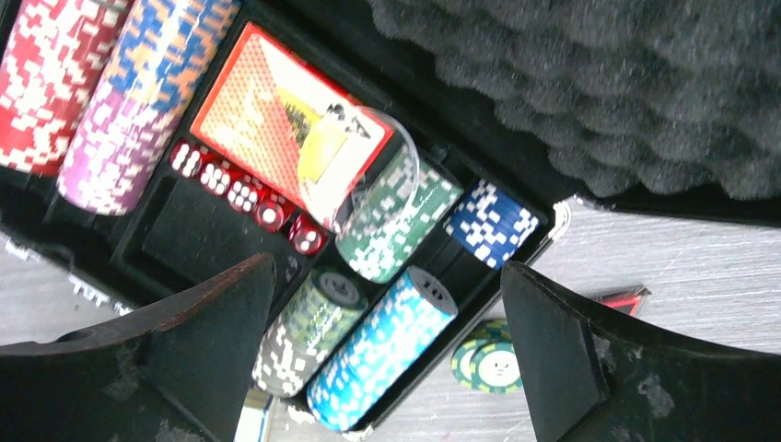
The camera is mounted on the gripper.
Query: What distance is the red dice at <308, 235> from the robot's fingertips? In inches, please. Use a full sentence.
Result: Measured at the fingertips, my distance to the red dice at <308, 235> is 3.7 inches.
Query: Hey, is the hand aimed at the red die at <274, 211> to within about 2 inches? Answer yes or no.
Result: No.
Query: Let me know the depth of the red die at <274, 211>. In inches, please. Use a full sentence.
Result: The z-distance from the camera to the red die at <274, 211> is 8.9 inches.
